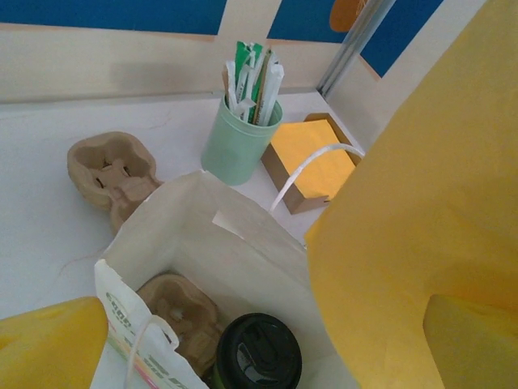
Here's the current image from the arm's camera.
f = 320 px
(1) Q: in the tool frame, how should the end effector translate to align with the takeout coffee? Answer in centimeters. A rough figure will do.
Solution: Left 0 centimetres; down 21 centimetres.
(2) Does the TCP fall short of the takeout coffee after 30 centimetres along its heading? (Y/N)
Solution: N.
